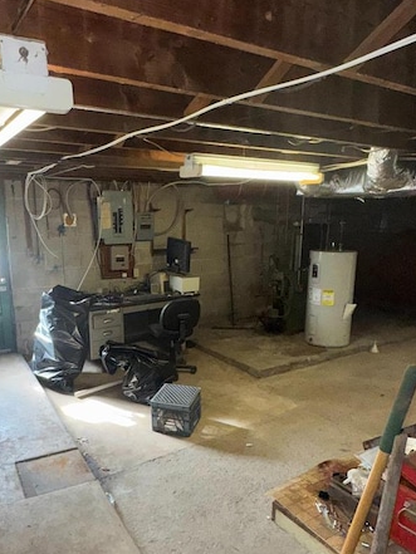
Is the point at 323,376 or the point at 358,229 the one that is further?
the point at 358,229

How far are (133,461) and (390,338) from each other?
427 centimetres

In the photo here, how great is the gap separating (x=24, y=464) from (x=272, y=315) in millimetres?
3923

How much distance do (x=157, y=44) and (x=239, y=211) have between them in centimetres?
488

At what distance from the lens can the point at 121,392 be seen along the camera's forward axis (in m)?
4.06

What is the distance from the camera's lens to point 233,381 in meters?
4.48

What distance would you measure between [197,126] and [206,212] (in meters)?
3.56

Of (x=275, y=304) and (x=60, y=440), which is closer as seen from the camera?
(x=60, y=440)

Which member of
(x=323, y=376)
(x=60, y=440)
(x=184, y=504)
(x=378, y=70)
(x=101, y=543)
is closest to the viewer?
(x=378, y=70)

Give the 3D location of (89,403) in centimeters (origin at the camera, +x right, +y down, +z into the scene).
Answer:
(-110, 118, 383)

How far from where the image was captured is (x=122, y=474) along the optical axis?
9.11 feet

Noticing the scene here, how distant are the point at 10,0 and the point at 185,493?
258cm

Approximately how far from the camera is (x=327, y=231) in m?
7.70

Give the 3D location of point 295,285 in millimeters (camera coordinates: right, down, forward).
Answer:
(1194, 153, 6219)

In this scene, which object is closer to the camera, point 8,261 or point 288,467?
point 288,467

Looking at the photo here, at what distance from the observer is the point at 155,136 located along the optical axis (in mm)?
2683

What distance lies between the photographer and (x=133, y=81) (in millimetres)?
1478

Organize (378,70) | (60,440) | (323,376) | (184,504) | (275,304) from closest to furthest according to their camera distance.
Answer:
(378,70), (184,504), (60,440), (323,376), (275,304)

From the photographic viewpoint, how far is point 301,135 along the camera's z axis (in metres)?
2.50

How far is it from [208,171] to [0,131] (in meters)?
1.58

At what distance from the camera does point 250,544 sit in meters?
2.23

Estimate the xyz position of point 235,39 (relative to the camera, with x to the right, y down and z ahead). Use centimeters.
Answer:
(6, -60, 117)

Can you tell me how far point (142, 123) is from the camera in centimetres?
238
